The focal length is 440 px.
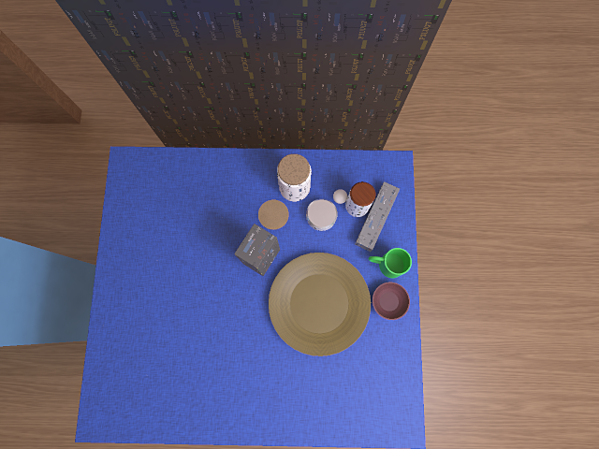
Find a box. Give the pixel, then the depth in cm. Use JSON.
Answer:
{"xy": [258, 250], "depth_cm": 104.2}

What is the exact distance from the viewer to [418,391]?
113.8cm

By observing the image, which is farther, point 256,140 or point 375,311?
point 256,140

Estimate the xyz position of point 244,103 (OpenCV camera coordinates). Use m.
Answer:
(-0.182, -0.402, 1.470)

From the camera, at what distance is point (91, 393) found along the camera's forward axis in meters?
1.139

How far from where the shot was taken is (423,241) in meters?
2.028

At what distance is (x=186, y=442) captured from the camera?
3.647ft

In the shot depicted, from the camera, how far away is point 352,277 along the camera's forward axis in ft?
3.898

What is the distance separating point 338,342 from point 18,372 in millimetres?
1546

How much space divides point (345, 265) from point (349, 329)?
0.169 m

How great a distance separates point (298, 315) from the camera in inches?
46.35

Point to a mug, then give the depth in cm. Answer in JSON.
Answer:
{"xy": [394, 262], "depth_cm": 120.9}

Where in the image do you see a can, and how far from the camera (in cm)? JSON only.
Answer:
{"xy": [321, 214], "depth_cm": 120.7}

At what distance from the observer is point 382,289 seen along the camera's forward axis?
1183 millimetres

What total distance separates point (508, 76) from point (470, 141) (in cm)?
41.5

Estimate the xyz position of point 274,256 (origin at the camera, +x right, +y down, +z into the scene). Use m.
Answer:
(-0.067, 0.087, 1.197)

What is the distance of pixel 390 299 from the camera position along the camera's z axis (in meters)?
1.186

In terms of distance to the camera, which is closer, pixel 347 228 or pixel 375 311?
pixel 375 311

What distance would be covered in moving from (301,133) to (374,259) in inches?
28.46

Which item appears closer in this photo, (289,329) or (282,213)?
(289,329)

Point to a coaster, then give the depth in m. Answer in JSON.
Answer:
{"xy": [273, 214], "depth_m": 1.240}
